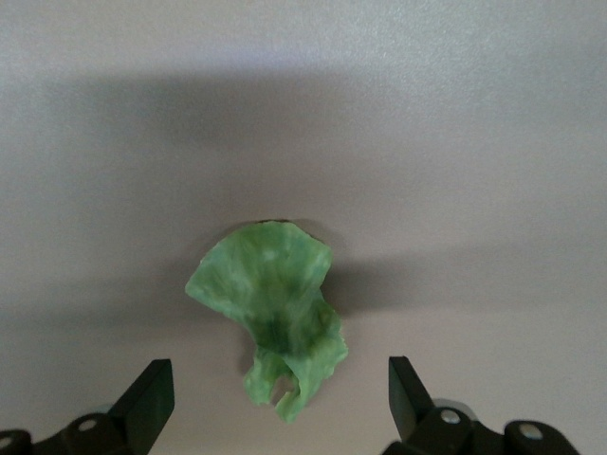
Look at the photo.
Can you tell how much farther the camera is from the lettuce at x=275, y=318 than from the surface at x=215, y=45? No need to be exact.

about 3 cm

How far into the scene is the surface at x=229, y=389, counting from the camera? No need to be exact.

about 23 cm

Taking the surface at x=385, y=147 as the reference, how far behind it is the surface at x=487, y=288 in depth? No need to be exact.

about 3 cm

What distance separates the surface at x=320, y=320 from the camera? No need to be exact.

about 20 cm

